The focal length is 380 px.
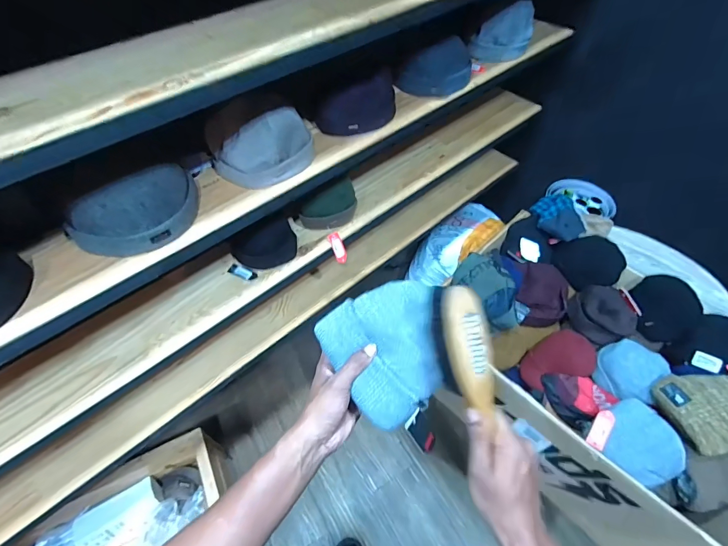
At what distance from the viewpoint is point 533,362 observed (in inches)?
36.48

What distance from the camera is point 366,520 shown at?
1322 millimetres

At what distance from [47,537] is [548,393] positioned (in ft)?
4.740

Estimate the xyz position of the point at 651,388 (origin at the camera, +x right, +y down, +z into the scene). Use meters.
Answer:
(0.602, 0.243, 0.794)

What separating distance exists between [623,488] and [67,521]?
1462mm

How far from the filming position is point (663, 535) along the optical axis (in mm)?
714

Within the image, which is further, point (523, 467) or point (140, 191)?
point (140, 191)

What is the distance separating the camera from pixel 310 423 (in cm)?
43.6

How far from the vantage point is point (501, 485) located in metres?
0.383

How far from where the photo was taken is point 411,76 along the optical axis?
2.821 feet

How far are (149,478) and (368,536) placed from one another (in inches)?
29.10

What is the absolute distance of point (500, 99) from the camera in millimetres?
1280

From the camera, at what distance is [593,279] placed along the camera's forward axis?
993 millimetres

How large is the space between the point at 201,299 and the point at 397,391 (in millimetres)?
563

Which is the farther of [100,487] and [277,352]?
[277,352]

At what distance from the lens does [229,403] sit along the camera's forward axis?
5.012ft

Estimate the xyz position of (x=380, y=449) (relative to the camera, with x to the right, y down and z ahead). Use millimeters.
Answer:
(64, 685, 1468)

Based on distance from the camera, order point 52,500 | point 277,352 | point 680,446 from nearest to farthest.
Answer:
point 680,446 < point 52,500 < point 277,352

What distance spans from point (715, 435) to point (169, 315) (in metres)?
1.065

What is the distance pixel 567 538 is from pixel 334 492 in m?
0.838

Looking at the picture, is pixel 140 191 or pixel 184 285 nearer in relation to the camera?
pixel 140 191

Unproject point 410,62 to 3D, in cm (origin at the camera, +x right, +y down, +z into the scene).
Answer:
(10.4, -46.8, 84.4)

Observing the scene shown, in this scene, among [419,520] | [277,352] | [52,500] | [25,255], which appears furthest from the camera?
[277,352]
